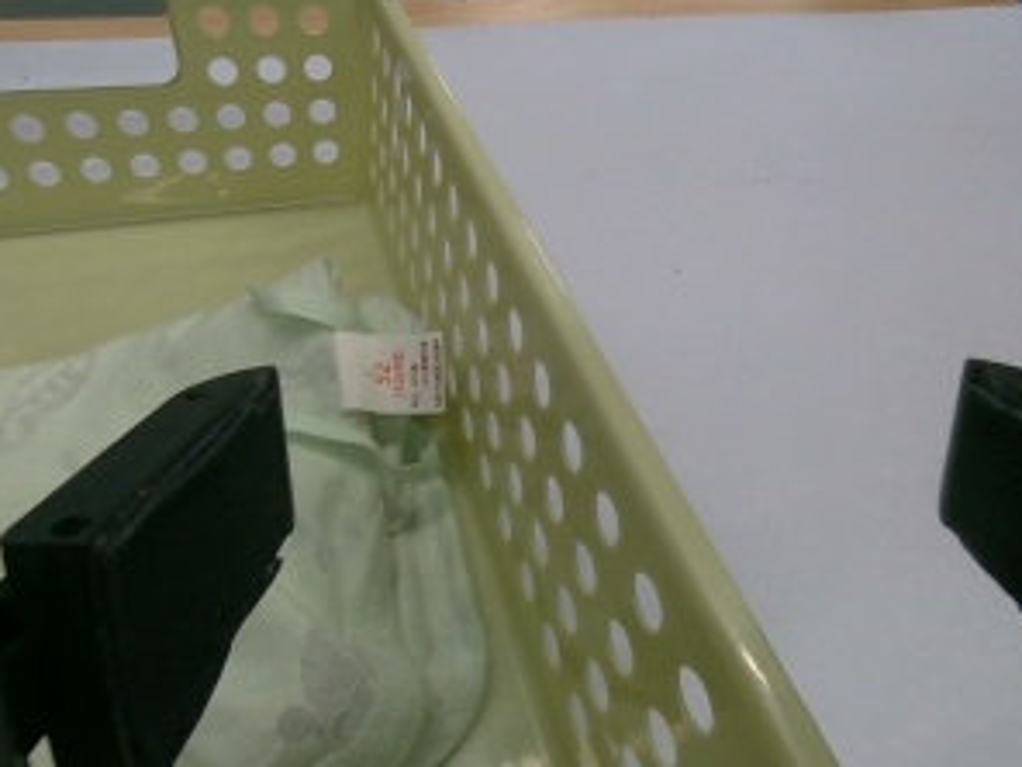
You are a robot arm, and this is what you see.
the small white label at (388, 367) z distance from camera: 18.7 cm
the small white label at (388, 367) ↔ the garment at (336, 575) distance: 5.2 cm
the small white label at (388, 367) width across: 2.6 cm
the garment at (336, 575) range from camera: 16.0 cm
